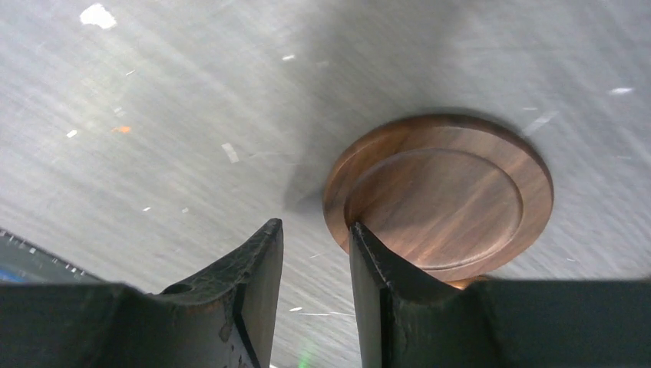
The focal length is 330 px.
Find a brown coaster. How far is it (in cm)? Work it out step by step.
Position in the image: (441, 180)
Edges: (336, 162), (545, 224)
Size in the image = sqrt((545 - 336)^2 + (224 - 162)^2) = 218 px
Real size: about 8.5 cm
Distance from the camera = focal length * real size / size in the image = 330 * 8.5 / 218 = 12.9 cm
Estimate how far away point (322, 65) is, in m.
0.111
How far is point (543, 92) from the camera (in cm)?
10.4
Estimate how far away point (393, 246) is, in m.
0.153
